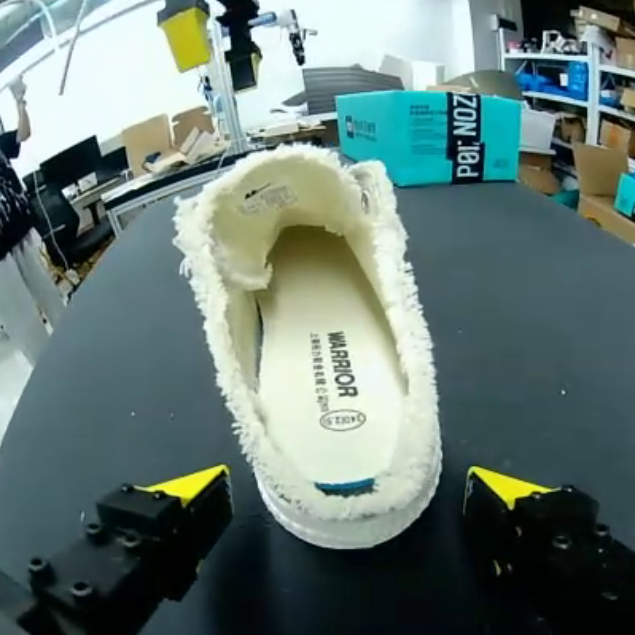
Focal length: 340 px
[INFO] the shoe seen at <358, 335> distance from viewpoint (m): 0.16
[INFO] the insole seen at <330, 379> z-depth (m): 0.14
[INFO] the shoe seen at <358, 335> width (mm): 77
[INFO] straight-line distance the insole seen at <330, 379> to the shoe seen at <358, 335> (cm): 3
